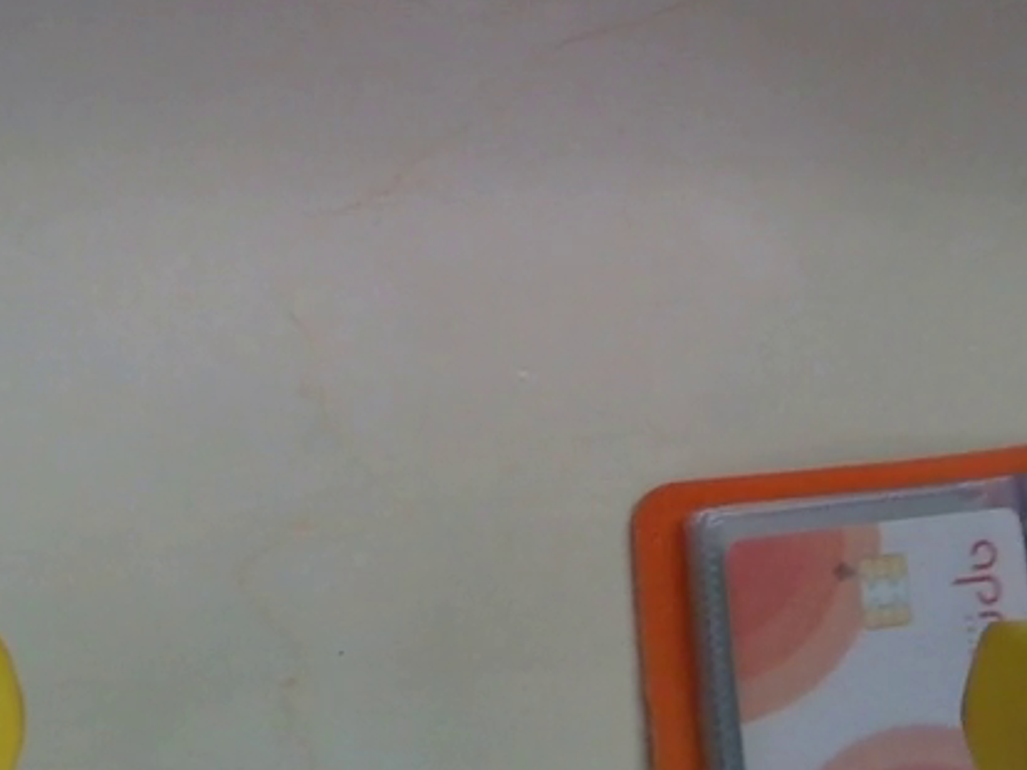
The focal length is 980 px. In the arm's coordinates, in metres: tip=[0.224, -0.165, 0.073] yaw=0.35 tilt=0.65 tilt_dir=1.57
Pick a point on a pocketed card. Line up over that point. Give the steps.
Pocketed card: at (845, 687)
Spot straight below the gripper: (392, 597)
Gap right in the image ≈ 0.074 m
Gap up in the image ≈ -0.017 m
Image right, in the arm's axes = (cos(yaw), sin(yaw)) = (cos(0.35), sin(0.35)) = (0.939, 0.343)
Image up, in the arm's axes = (-sin(yaw), cos(yaw)) = (-0.343, 0.939)
Move = gap right · image right + gap up · image up = 0.074 · (0.939, 0.343) + (-0.017) · (-0.343, 0.939) = (0.075, 0.009) m
Target = tip + move = (0.224, -0.165) + (0.075, 0.009) = (0.299, -0.156) m
Length of the move = √(0.075² + 0.009²) = 0.076 m
Lined up before moving (within 0.02 m)? 0.076 ≥ 0.02, so no
